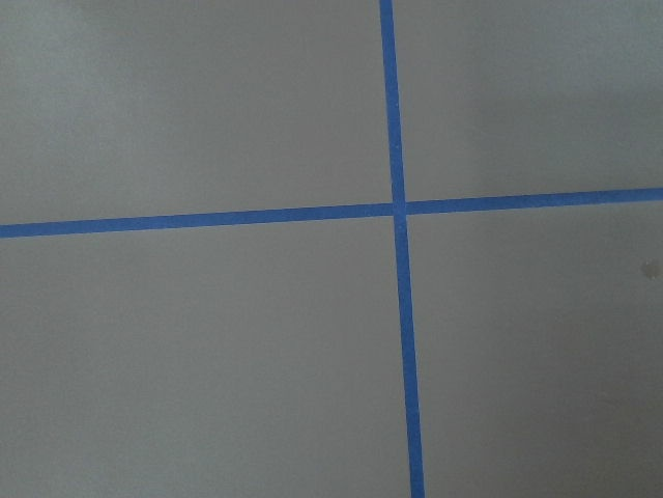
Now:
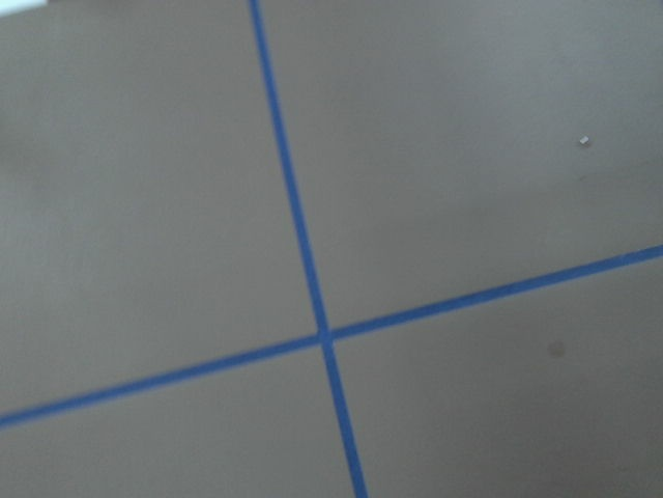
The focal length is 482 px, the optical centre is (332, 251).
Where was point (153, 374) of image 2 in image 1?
[205, 213]
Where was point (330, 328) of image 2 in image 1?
[407, 201]
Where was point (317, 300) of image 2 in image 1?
[397, 167]
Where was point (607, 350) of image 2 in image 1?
out of view
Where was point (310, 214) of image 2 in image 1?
[406, 68]
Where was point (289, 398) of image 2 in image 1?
[349, 266]
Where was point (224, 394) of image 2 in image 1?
[279, 249]
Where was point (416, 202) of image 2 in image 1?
[532, 78]
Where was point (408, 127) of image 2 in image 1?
out of view
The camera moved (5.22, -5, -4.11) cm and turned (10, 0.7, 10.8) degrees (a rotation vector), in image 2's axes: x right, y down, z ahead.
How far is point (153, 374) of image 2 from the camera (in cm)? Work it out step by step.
Same point in image 1: (205, 213)
Lens distortion: small
Corrected for the turn = (205, 213) rotated by (-10, -0.7, -10.8) degrees = (201, 322)
Parallax in y = 322 − 374 = -52 px
Pixels from centre = 322 − 251 = 71 px
Depth = (focal length × move down − pixels from centre × move ahead) / parallax = (482 × (-5) − 71 × (-4.11)) / (-52) = (-2410 − (-291.81)) / (-52) = -2118.19 / (-52) = 40.7 cm
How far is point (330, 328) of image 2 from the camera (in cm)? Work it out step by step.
Same point in image 1: (407, 201)
Lens distortion: small
Corrected for the turn = (407, 201) rotated by (-10, -0.7, -10.8) degrees = (398, 272)
Parallax in x = 398 − 330 = 68 px
Pixels from centre = 398 − 332 = 66 px
Depth = (focal length × move right − pixels from centre × move ahead) / parallax = (482 × 5.22 − 66 × (-4.11)) / 68 = (2516.04 − (-271.26)) / 68 = 2787.3 / 68 = 41.0 cm
